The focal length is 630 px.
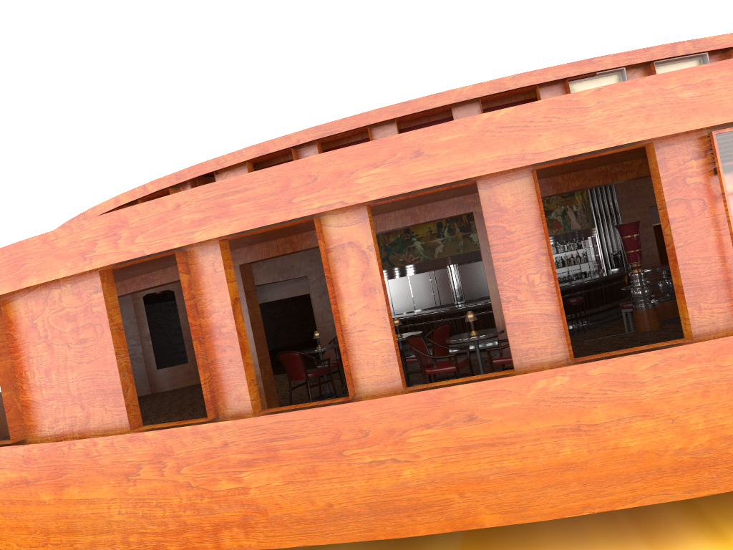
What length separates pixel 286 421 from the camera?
4.99m

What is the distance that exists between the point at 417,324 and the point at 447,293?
110 inches

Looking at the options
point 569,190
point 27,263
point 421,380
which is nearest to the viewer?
point 27,263

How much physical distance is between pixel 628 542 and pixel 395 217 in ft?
13.5

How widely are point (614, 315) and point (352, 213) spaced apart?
11266 mm

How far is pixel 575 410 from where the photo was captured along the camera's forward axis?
4530mm

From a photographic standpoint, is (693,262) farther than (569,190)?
No

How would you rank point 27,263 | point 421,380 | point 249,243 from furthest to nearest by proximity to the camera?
point 421,380 → point 249,243 → point 27,263

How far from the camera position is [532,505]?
180 inches

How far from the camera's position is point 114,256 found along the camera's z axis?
17.8 ft

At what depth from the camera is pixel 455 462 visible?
15.4 feet

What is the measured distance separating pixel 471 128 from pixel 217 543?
3.88m

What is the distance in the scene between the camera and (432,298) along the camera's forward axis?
16.9 meters

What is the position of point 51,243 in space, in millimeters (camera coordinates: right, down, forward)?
(-2835, -360, 5721)

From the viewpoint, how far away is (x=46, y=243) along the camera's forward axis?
5752 mm

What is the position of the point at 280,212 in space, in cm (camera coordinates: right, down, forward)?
(-66, -55, 492)

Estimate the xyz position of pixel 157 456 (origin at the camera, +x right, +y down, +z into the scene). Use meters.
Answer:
(-1.78, 1.47, 5.41)

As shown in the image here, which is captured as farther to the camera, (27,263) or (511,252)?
(27,263)

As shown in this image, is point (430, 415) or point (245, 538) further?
point (245, 538)

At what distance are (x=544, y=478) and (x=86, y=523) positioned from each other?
412 centimetres

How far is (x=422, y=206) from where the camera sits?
289 inches

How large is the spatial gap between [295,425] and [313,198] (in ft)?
5.80

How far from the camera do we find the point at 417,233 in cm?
1670
